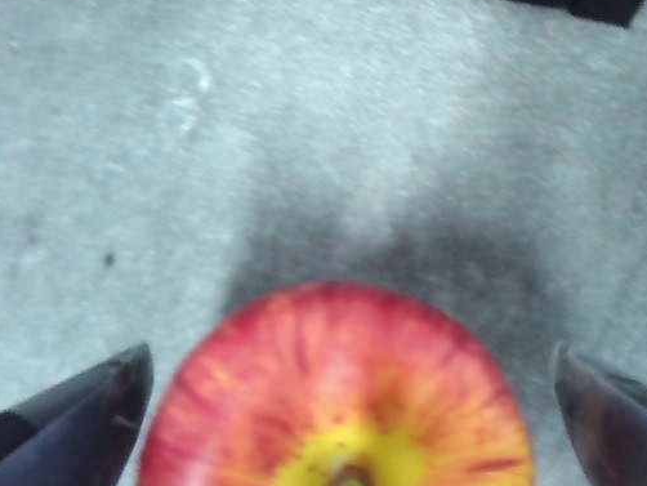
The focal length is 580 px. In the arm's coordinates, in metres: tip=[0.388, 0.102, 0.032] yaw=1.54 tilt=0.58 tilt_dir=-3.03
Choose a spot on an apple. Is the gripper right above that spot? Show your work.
Apple: at (339, 397)
Spot straight below the gripper: (356, 359)
Gap right in the picture ≈ 0.001 m
Gap up in the picture ≈ -0.006 m
Picture right, in the arm's axes = (cos(yaw), sin(yaw)) = (cos(1.54), sin(1.54)) = (0.031, 1.000)
Picture up, in the arm's axes = (-sin(yaw), cos(yaw)) = (-1.000, 0.031)
Move = gap right × picture right + gap up × picture up = 0.001 × (0.031, 1.000) + (-0.006) × (-1.000, 0.031) = (0.006, 0.001) m
Target = tip + move = (0.388, 0.102) + (0.006, 0.001) = (0.394, 0.103) m
Distance to move = √(0.006² + 0.001²) = 0.006 m
Lined up (within 0.02 m)? 0.006 < 0.02, so yes
